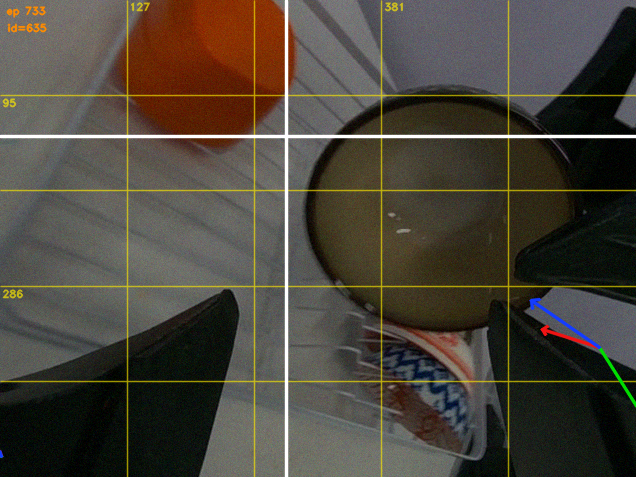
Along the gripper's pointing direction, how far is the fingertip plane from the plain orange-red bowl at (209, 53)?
20.1 cm
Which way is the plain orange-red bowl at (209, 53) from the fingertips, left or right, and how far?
10.5 cm left
